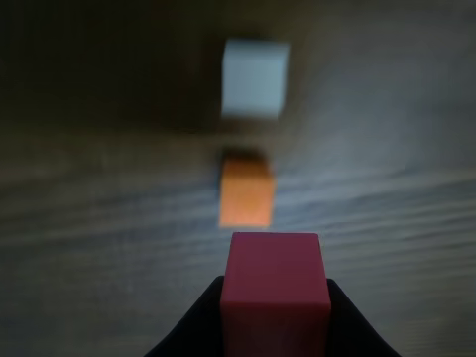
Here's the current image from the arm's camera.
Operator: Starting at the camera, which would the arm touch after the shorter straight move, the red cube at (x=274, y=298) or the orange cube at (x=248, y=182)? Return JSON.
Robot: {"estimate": "the red cube"}
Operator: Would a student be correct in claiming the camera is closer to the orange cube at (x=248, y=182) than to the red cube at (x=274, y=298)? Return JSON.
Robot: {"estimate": "no"}
